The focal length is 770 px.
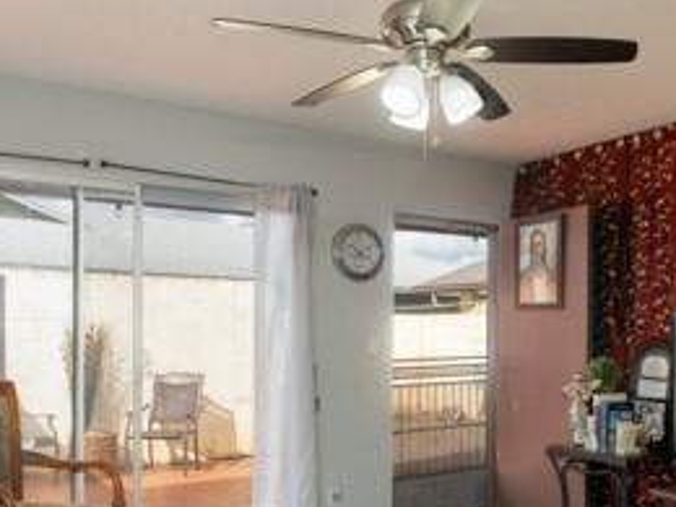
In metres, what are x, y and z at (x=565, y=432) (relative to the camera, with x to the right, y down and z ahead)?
(1.43, 1.12, 4.61)

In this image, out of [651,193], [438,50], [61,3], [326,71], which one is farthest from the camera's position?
[651,193]

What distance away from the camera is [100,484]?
4.30 metres

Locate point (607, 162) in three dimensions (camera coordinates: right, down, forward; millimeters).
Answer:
(1692, -564, 4750)

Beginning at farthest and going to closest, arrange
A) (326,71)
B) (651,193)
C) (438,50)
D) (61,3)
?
(651,193) > (326,71) > (61,3) > (438,50)

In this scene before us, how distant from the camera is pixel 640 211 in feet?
14.7

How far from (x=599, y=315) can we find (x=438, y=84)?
261cm

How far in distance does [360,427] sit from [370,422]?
83 millimetres

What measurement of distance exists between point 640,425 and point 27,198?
11.0ft

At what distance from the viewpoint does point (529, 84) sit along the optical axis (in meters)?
3.76

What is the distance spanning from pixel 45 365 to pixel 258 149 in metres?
1.61

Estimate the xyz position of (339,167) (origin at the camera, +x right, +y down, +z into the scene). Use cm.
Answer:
(4, -49, 483)

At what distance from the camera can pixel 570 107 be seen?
409cm

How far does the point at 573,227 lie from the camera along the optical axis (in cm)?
469

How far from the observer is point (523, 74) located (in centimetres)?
362

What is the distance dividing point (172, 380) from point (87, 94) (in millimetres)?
1529

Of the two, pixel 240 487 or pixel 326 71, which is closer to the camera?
pixel 326 71

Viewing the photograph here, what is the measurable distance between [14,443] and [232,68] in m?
1.95

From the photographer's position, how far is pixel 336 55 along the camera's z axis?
11.6 ft

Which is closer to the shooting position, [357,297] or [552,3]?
[552,3]

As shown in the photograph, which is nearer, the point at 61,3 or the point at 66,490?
the point at 61,3

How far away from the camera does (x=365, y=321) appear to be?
4.81 meters

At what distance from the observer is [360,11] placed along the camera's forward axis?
119 inches
